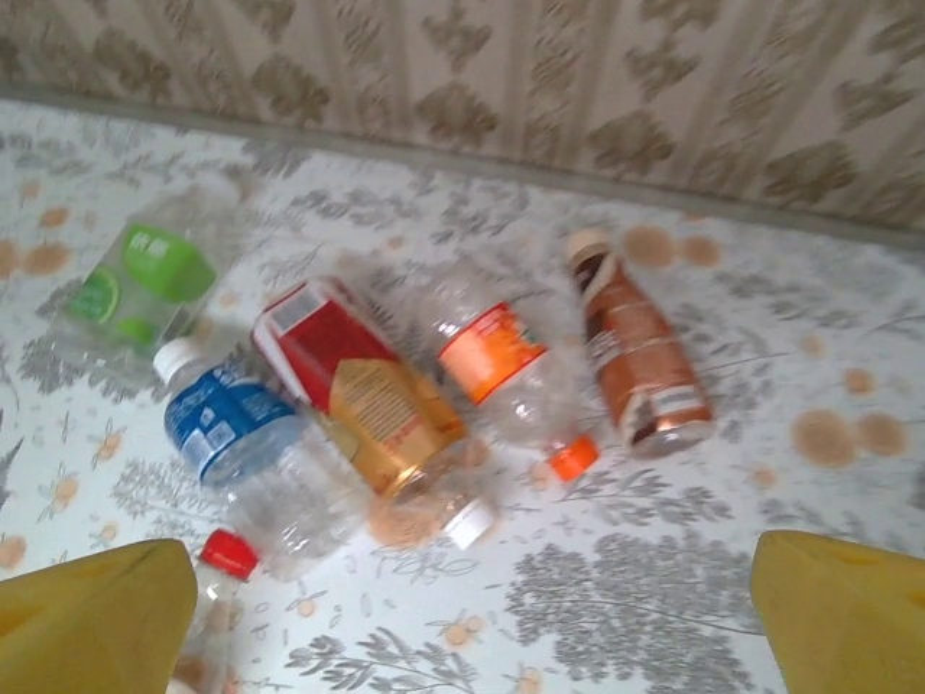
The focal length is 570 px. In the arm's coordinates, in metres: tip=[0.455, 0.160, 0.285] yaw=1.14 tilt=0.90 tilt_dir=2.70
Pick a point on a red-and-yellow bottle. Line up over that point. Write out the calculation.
Red-and-yellow bottle: pixel (369, 392)
Where the gripper would land: (464, 609)
Gap right in the image ≈ -0.051 m
Gap up in the image ≈ 0.110 m
Image right, in the arm's axes = (cos(yaw), sin(yaw)) = (cos(1.14), sin(1.14)) = (0.418, 0.909)
Image up, in the arm's axes = (-sin(yaw), cos(yaw)) = (-0.909, 0.418)
Move = gap right × image right + gap up × image up = -0.051 × (0.418, 0.909) + 0.110 × (-0.909, 0.418) = (-0.121, 0.000) m
Goal = tip + move = (0.455, 0.160) + (-0.121, 0.000) = (0.334, 0.160) m
Distance to move = √((-0.121)² + 0.000²) = 0.121 m
Lined up to begin with (within 0.02 m)? 0.121 ≥ 0.02, so no
